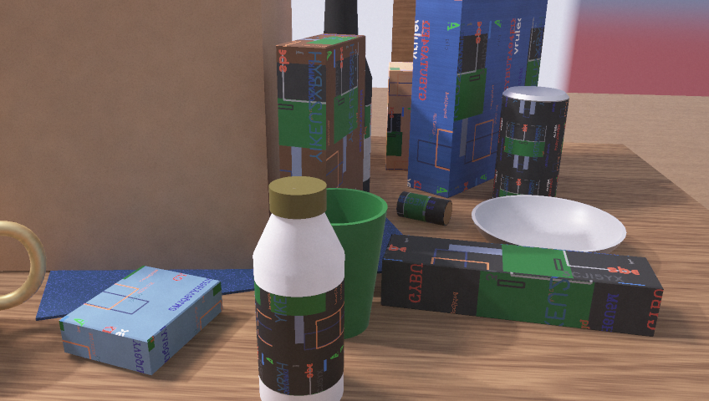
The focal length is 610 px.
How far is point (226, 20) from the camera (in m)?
0.432
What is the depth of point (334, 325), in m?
0.328
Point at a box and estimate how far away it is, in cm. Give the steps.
Pixel: (522, 284)
Edge pixels: (517, 321), (526, 246)
Size in pixels = √((526 - 517)² + (321 - 246)²) = 76 px
Physical size ≈ 5.8 cm
Depth = focal length · physical size / size in pixels = 610 · 5.8 / 76 = 46.6 cm
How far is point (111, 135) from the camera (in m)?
0.458
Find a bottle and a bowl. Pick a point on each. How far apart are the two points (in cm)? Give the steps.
Bottle: at (299, 296), depth ≈ 31.1 cm
Bowl: at (548, 224), depth ≈ 58.5 cm
Difference across the image ≈ 21.6 cm
Depth difference = 58.5 - 31.1 = 27.4 cm
Straight-line distance = √(difference across the image² + depth difference²) = √(21.6² + 27.4²) = 34.9 cm
